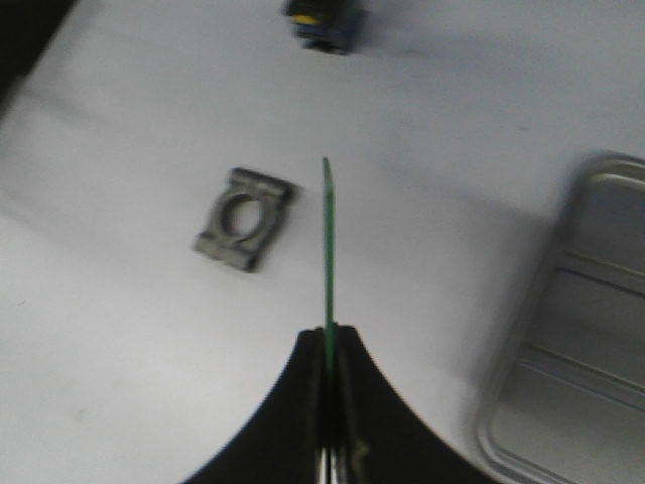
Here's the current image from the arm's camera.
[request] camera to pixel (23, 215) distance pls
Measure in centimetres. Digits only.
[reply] 34.3
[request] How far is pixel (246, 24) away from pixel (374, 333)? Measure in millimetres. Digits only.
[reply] 219
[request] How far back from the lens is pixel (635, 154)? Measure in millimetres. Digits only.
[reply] 231
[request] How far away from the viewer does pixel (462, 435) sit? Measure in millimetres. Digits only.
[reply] 220
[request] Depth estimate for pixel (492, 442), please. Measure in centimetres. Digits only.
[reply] 21.3
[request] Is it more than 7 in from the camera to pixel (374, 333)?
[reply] yes
